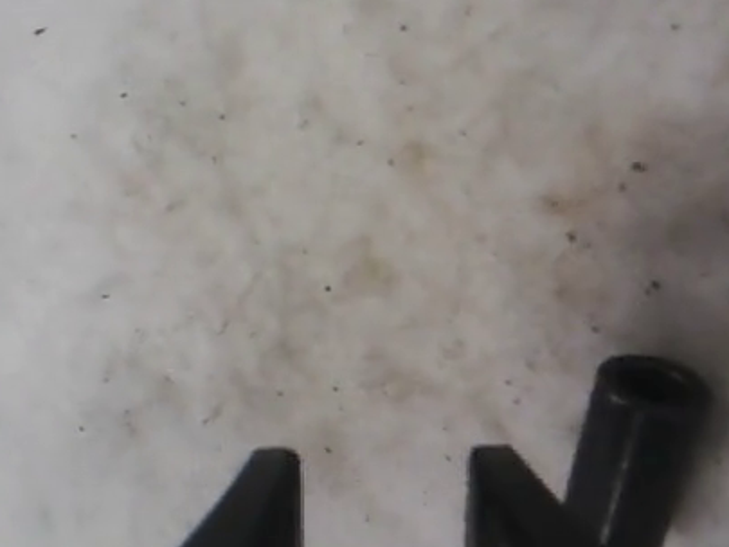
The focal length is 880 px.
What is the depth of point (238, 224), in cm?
20.4
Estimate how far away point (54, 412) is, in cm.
28.3
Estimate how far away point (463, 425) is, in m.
0.180
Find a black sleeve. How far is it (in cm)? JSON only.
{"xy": [636, 450], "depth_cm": 14.2}
